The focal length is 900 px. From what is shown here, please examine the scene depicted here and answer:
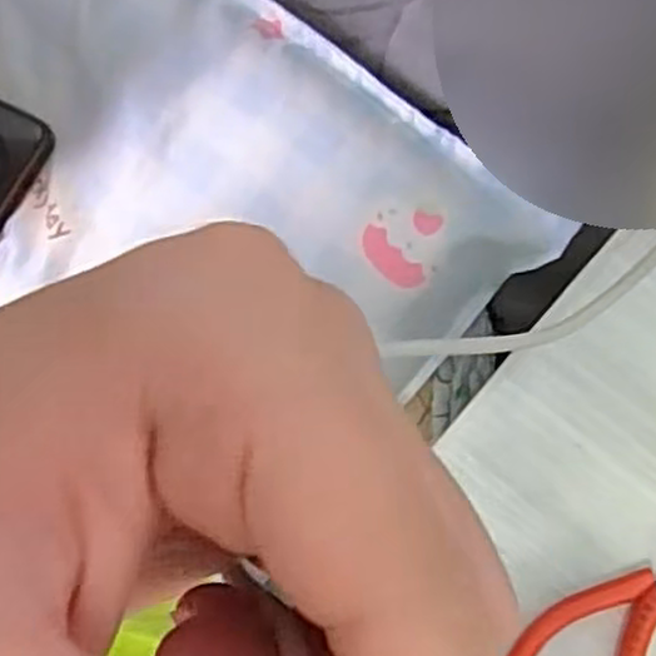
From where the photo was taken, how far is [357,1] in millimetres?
436

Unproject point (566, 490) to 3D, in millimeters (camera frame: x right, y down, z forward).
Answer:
(88, 60, 323)

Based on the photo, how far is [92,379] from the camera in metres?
0.100

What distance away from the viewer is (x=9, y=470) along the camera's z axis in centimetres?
9.6

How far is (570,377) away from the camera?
336 mm

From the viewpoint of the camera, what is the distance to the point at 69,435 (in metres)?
0.098

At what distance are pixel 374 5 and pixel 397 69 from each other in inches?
1.21

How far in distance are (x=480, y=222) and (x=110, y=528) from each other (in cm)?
30.6

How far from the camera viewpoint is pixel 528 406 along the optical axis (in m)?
0.333

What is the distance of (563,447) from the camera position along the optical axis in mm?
329

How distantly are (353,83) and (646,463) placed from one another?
22.0 centimetres

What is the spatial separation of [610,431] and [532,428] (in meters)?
0.030

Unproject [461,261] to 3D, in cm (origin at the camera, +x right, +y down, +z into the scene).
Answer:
(5.9, -2.9, 38.8)

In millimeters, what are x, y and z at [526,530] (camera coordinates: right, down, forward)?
(72, 73, 316)

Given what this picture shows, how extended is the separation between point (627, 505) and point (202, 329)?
0.856 feet

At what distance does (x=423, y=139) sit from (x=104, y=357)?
1.073 feet

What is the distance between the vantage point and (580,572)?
30.9cm

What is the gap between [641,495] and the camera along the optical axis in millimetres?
320
